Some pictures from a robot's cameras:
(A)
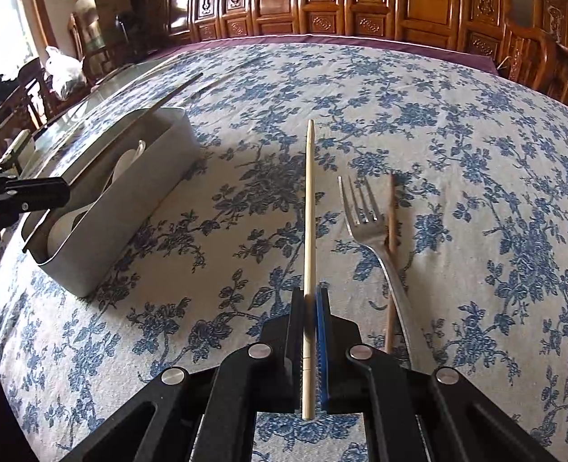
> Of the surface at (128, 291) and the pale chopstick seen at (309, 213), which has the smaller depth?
the pale chopstick seen at (309, 213)
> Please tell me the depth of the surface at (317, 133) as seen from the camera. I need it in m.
0.279 m
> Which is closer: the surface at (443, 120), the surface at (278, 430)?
the surface at (278, 430)
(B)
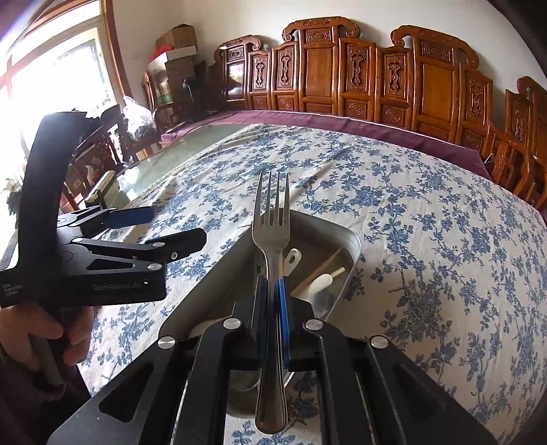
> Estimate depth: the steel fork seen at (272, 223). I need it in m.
0.170 m
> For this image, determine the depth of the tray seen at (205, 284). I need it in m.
0.200 m
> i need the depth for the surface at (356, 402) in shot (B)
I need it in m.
0.040 m
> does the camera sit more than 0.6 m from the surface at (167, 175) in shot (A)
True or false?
false
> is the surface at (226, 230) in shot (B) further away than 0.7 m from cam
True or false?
false
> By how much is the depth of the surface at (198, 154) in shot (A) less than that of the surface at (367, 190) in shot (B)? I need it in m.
0.067 m
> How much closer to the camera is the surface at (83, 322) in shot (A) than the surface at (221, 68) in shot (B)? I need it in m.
1.165 m
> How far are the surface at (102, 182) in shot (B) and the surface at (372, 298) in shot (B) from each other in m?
0.668 m
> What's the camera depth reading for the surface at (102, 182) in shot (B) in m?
0.440 m
